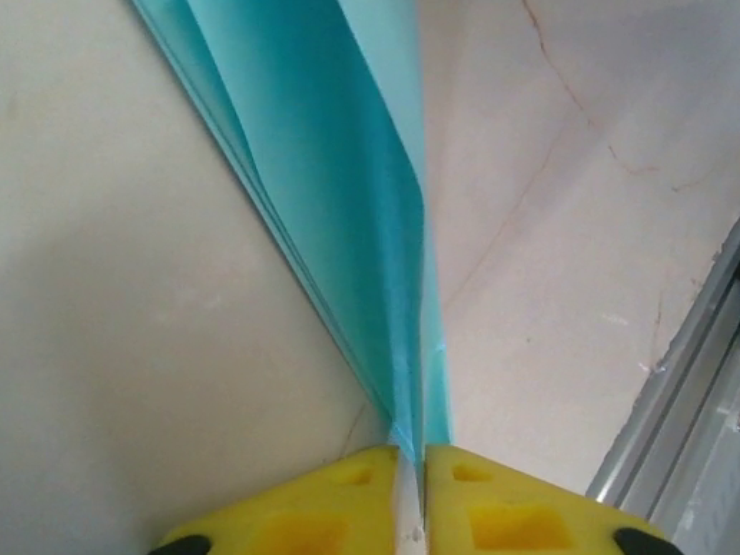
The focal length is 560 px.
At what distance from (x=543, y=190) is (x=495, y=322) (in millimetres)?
29

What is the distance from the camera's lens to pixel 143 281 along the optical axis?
0.065 metres

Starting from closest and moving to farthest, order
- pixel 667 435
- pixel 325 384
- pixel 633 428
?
pixel 325 384, pixel 633 428, pixel 667 435

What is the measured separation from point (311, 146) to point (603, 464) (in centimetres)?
13.4

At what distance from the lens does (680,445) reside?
20.5 cm

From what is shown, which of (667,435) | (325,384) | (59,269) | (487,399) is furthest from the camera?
(667,435)

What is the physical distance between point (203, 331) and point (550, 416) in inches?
3.67

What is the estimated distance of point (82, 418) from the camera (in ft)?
0.208

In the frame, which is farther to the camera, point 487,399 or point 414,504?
point 487,399

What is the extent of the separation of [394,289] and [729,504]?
0.270 m

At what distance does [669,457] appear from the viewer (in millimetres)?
198

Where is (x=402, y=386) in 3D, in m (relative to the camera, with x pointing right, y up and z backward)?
(0.005, -0.018, -0.093)

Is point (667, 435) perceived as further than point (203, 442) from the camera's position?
Yes

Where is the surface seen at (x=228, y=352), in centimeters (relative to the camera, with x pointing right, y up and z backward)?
(-1.8, -1.0, -7.4)

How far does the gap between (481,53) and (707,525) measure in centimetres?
24.8

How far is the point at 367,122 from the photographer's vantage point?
0.076 metres

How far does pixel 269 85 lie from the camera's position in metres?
0.067

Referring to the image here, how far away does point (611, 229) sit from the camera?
13.9cm

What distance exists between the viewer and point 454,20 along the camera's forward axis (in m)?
0.090

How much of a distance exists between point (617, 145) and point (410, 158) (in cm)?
7.7

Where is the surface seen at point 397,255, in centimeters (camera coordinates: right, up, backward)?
(0.4, 0.3, -8.5)

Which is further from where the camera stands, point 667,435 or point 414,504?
point 667,435

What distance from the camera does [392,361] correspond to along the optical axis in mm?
90
